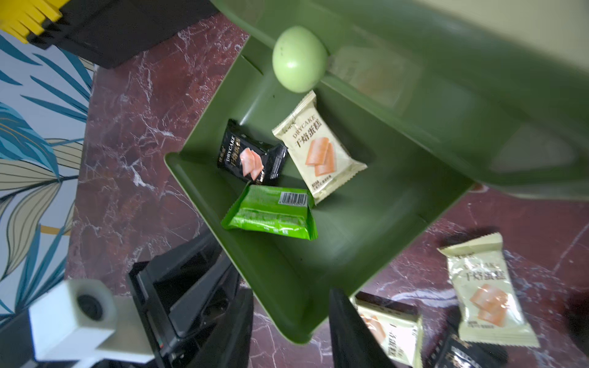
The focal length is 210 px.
If paper is unrolled rightward across the image from beyond both, which of the bright green packet at 273,210 or the pale yellow packet at 494,322 vanishes under it second?
the pale yellow packet
Turned upside down by a half turn, would the image show the pale yellow packet at 494,322 in its left half?
yes
